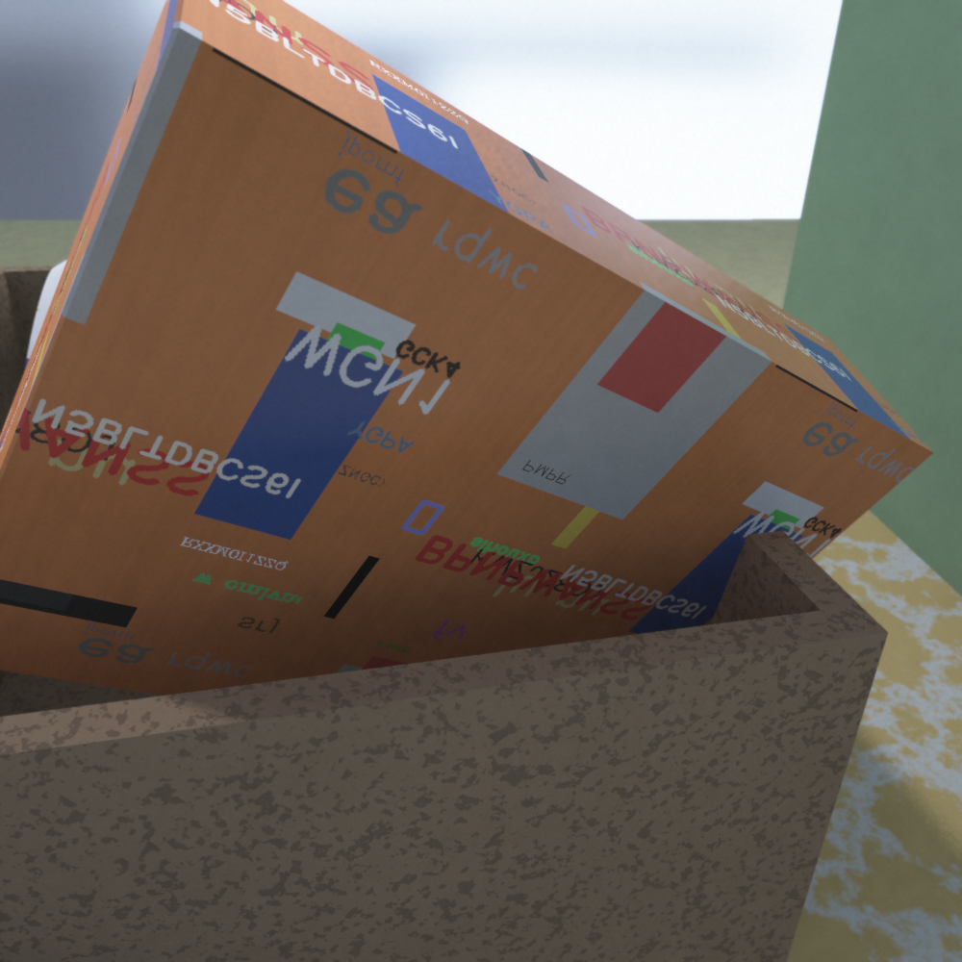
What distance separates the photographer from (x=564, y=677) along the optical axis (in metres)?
0.186

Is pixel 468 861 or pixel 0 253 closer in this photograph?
pixel 468 861

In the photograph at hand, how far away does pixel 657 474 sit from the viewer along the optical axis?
21.7cm

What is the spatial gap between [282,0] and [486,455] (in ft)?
0.350

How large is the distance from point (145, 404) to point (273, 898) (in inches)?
4.65

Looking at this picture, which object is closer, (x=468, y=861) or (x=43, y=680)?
(x=468, y=861)

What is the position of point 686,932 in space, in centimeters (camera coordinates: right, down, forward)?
(5.9, 13.0, 24.3)

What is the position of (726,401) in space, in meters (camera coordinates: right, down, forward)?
(0.059, -0.019, 0.204)

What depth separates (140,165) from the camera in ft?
0.457

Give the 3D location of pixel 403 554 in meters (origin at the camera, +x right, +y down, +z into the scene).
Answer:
(-0.020, 0.019, 0.217)

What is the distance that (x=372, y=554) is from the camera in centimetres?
21.4

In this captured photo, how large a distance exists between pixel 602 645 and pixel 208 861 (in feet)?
0.331

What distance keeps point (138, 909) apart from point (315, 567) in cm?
8.6

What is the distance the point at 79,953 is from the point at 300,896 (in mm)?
50

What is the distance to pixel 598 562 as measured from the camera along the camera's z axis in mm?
236

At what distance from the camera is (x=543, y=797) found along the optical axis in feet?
0.666

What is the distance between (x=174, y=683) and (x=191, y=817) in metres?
0.058

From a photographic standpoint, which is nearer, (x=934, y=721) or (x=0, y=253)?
(x=934, y=721)

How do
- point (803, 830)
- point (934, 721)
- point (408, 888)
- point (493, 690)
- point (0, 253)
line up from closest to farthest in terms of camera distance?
point (493, 690), point (408, 888), point (803, 830), point (934, 721), point (0, 253)

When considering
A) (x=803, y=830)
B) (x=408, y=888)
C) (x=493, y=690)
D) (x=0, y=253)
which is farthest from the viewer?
(x=0, y=253)

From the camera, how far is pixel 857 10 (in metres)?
0.593

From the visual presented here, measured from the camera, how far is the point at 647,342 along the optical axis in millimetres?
187

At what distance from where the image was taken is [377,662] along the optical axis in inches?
9.66
